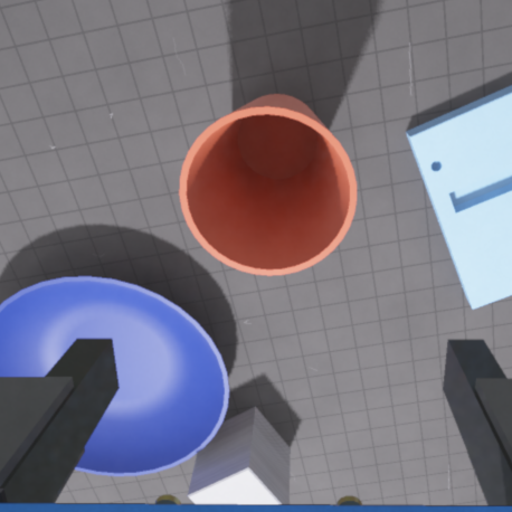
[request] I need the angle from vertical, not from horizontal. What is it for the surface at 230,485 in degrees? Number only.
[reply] 89
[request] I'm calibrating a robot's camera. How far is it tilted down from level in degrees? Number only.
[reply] 64
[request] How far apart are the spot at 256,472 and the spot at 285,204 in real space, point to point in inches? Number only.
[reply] 7.8
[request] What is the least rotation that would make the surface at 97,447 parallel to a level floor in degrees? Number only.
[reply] 45
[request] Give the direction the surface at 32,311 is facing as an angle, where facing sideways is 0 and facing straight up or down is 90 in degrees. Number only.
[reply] 50
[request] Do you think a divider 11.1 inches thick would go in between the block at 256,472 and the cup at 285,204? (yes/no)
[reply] no
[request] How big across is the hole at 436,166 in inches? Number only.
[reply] 0.3
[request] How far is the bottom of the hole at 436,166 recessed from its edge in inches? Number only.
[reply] 0.3
